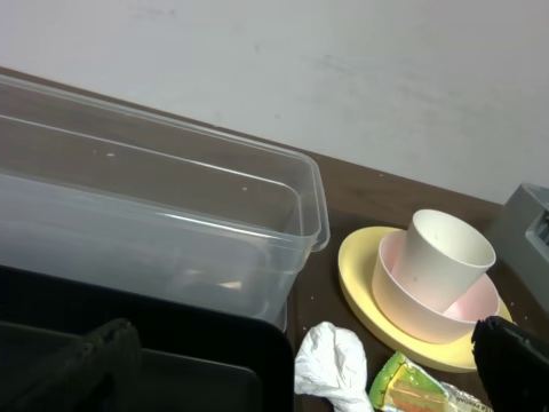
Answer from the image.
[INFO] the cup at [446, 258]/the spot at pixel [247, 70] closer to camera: The cup at [446, 258].
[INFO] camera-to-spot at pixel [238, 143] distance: 12.9 inches.
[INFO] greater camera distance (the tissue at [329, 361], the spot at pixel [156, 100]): The spot at pixel [156, 100].
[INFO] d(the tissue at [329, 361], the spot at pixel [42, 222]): 7.7 inches.
